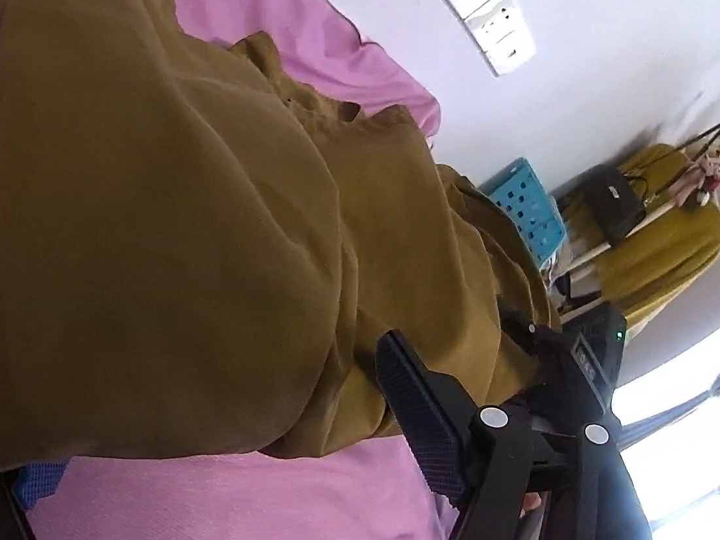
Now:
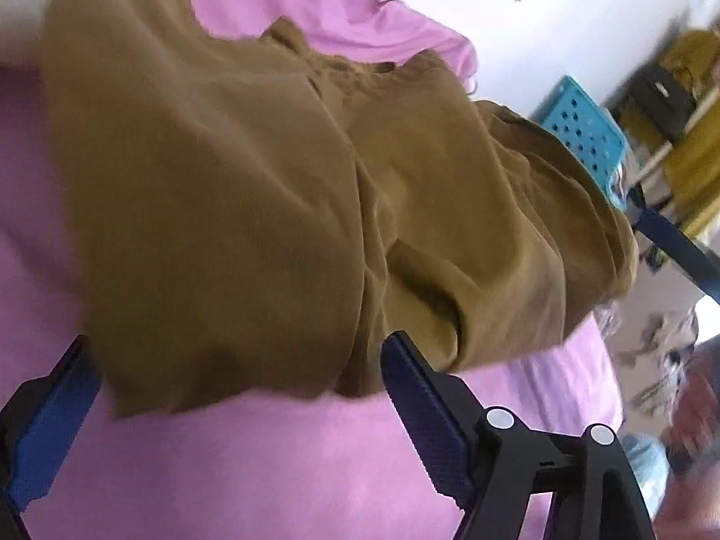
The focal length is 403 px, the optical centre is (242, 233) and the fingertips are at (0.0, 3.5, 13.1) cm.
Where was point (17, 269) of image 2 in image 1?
out of view
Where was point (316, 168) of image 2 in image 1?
[295, 194]
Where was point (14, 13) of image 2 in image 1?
out of view
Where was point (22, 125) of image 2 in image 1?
out of view
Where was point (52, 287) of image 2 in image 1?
out of view
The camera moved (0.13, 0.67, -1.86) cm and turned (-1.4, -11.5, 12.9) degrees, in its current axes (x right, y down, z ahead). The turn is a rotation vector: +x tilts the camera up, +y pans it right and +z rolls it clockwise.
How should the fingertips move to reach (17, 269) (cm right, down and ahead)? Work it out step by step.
Match in image 1: out of view, so can't triangulate
Depth by eye ~ 17.1 cm
Right of the camera ~ -10.8 cm
Down from the camera ~ 1.7 cm
Offset = (right, down, depth) - fingertips = (-10.8, 1.7, 17.1) - (0.0, 3.5, 13.1) = (-10.8, -1.8, 4.0) cm
Is that point where the fingertips would close? no
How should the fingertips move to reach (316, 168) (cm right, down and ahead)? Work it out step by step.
Match in image 1: (295, 194)
Lens distortion: too large to triangulate
Depth by eye ~ 13.0 cm
Right of the camera = (x - centre x) * depth / focal length = (316 - 242) * 13.0 / 403 = 2.4 cm
Down from the camera = (y - centre y) * depth / focal length = (168 - 233) * 13.0 / 403 = -2.1 cm
Offset = (right, down, depth) - fingertips = (2.4, -2.1, 13.0) - (0.0, 3.5, 13.1) = (2.4, -5.6, -0.1) cm
Is that point where the fingertips would close? no
